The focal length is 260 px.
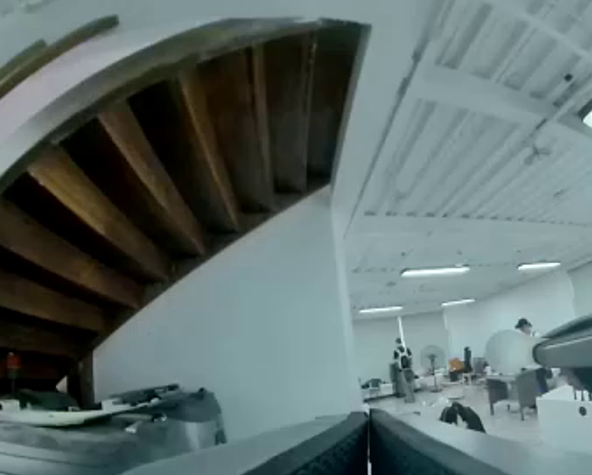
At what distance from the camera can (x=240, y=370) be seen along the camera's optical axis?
5.011 feet

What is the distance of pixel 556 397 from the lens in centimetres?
171.3

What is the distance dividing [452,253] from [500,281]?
1.901m

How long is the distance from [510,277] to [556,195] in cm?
271.9

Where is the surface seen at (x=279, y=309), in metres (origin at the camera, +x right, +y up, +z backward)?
(-0.118, -0.465, -1.706)

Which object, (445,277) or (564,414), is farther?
(445,277)

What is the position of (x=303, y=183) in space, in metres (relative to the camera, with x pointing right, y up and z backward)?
(0.050, 0.386, -1.901)

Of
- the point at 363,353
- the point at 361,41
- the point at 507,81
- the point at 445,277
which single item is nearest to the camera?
the point at 361,41

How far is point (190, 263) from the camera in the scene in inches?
70.20

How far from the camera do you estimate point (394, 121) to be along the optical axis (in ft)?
4.390

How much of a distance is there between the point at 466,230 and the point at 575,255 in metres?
3.126

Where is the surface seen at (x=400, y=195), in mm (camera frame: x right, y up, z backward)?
(986, 430, -2431)

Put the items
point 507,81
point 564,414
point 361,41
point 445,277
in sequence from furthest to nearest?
1. point 445,277
2. point 564,414
3. point 507,81
4. point 361,41

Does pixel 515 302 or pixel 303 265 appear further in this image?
pixel 515 302

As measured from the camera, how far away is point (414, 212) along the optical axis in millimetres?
2700

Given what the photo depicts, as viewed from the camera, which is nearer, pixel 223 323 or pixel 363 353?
pixel 223 323

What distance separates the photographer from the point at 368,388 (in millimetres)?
5371

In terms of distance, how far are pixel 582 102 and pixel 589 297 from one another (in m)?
4.748

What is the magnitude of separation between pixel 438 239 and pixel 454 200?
32.10 inches

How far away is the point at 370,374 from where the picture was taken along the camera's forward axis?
522.8 cm

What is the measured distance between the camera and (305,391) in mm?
1491

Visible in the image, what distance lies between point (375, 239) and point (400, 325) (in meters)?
3.284

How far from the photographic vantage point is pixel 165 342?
158.9 centimetres
